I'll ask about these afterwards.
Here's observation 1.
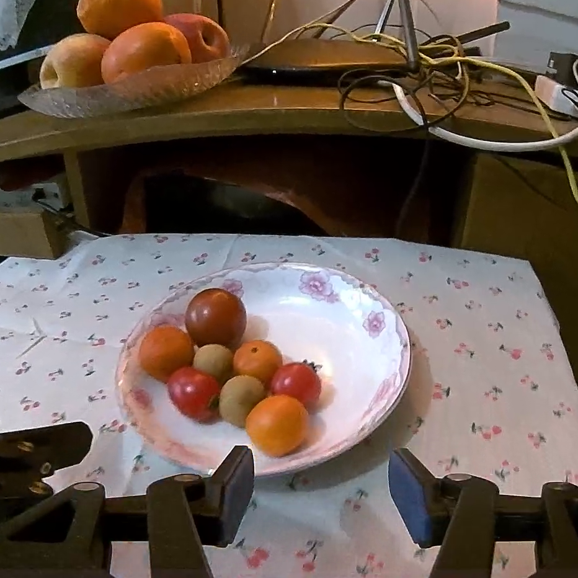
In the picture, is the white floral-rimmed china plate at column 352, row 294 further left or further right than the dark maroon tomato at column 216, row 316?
right
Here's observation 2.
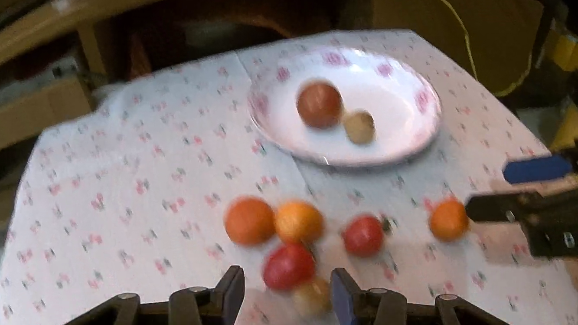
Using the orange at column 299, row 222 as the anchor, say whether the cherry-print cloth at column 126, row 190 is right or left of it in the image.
left
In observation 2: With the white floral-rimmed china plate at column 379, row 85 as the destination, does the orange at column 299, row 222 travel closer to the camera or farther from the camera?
farther
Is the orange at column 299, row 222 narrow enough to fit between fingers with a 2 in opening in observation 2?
yes
